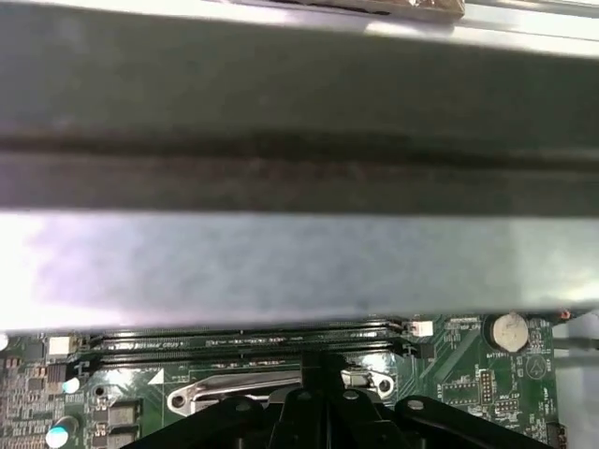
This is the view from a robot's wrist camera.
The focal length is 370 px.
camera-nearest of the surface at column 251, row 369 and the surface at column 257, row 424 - the surface at column 257, row 424
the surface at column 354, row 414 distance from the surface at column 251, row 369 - 8 cm
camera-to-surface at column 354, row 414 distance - 10 cm
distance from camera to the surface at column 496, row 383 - 19 cm
